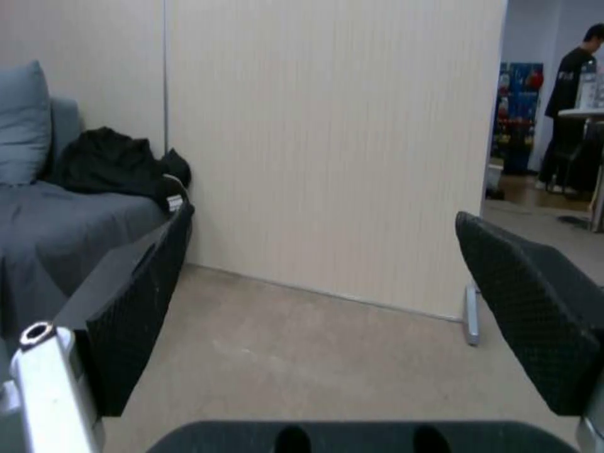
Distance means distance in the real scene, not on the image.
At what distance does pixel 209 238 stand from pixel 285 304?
45.3 cm

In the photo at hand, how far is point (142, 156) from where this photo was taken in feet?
4.301

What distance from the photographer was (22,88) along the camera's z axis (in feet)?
3.908

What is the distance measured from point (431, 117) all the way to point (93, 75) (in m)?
1.484

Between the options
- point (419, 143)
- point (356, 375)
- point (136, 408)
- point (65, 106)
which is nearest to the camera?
point (136, 408)

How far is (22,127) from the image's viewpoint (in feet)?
3.946

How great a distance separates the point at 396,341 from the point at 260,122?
814 mm

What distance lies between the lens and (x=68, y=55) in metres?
1.427

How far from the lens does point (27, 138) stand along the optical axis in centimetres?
120.9

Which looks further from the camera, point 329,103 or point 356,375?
point 329,103

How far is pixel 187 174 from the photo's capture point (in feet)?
4.436

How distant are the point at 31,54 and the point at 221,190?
1081 mm

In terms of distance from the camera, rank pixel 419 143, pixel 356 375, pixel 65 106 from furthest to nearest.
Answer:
pixel 65 106
pixel 419 143
pixel 356 375

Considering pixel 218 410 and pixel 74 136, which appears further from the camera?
pixel 74 136

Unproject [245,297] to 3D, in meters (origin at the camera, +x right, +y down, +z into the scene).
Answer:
(-0.230, 0.208, 1.220)

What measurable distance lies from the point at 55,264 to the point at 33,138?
74.7cm

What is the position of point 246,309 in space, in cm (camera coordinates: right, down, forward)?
(-20.9, 22.6, 114.3)

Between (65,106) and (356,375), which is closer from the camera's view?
(356,375)

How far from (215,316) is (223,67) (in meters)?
0.755

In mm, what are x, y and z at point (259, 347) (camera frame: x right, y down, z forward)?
(-136, 279, 956)

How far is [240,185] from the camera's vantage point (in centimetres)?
132.6

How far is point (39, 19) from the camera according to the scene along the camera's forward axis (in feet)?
4.707

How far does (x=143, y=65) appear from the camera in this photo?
1347 millimetres
